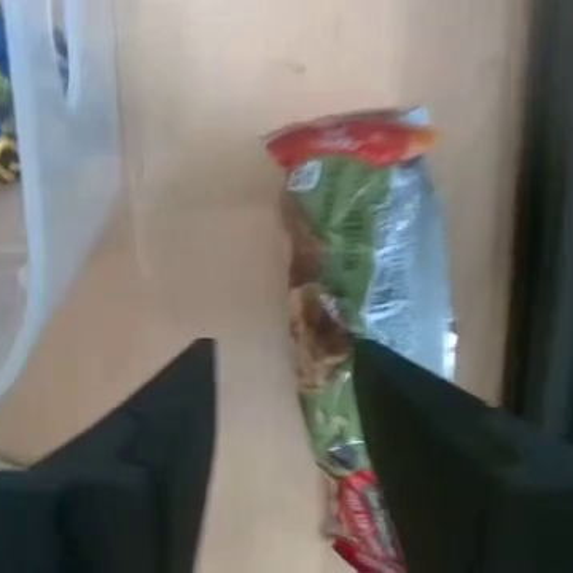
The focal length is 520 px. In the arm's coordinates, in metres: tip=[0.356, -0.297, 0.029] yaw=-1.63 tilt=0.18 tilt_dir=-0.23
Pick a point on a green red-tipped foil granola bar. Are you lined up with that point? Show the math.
Green red-tipped foil granola bar: at (355, 319)
Where the gripper would land: (268, 336)
Gap right in the picture ≈ 0.017 m
Gap up in the picture ≈ 0.009 m
Picture right, in the arm's axes = (cos(yaw), sin(yaw)) = (cos(-1.63), sin(-1.63)) = (-0.059, -0.998)
Picture up, in the arm's axes = (-sin(yaw), cos(yaw)) = (0.998, -0.059)
Move = gap right × picture right + gap up × picture up = 0.017 × (-0.059, -0.998) + 0.009 × (0.998, -0.059) = (0.008, -0.017) m
New position = tip + move = (0.356, -0.297) + (0.008, -0.017) = (0.364, -0.314) m
Length of the move = √(0.008² + (-0.017)²) = 0.019 m
Lined up (within 0.02 m)? 0.019 < 0.02, so yes
